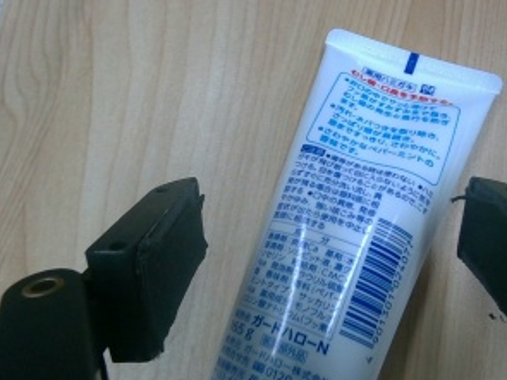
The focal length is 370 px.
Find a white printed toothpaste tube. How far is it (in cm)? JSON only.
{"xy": [354, 250], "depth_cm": 10.7}
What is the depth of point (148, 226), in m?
0.077
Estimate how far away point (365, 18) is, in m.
0.143
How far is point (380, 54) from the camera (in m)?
0.130
